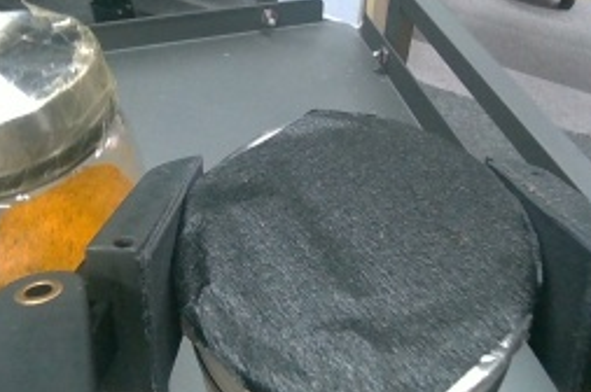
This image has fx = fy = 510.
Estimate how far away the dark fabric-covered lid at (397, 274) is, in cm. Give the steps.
Real size ≈ 5.3 cm
Opposite edges: (181, 274), (540, 274)
Size in pixels = 540 − 181 = 359 px
Depth = focal length × real size / size in pixels = 510 × 5.3 / 359 = 7.5 cm
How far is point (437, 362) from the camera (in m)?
0.063
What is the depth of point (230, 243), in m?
0.078
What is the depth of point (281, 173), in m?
0.088
